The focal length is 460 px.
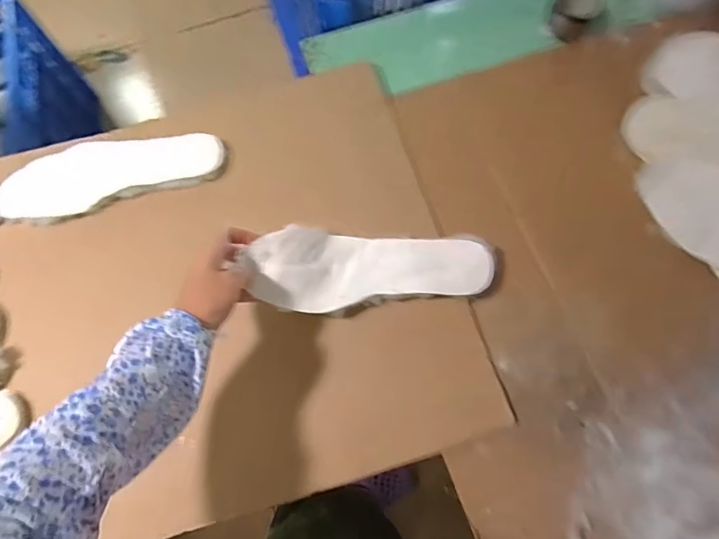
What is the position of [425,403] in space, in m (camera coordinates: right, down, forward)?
(0.071, 0.145, 0.500)

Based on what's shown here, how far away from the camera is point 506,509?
0.461 meters

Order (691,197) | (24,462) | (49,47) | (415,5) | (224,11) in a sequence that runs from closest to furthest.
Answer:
(24,462), (691,197), (415,5), (49,47), (224,11)

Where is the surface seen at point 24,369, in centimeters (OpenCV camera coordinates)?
(-37.7, 11.2, 51.9)

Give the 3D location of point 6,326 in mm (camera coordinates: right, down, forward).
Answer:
(-406, 66, 530)

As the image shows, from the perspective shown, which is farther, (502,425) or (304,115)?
(304,115)

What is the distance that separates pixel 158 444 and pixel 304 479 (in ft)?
0.533

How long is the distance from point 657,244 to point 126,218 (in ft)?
2.052

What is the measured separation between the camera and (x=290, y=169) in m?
0.600

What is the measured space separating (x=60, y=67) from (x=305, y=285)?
1.304m

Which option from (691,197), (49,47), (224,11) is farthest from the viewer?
(224,11)

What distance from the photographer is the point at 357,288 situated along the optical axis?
506 millimetres

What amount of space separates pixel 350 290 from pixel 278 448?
0.185 metres

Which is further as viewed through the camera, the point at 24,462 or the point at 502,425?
the point at 502,425

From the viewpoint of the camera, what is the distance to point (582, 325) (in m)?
0.517

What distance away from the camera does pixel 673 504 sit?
44.2 centimetres

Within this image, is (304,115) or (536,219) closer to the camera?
(536,219)

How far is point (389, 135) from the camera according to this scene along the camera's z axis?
596 millimetres

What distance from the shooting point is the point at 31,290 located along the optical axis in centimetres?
54.8

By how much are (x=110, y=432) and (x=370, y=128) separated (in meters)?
0.448

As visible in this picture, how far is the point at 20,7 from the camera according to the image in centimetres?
111.6

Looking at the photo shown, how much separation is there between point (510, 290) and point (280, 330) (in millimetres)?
267

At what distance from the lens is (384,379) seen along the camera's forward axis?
0.504 metres
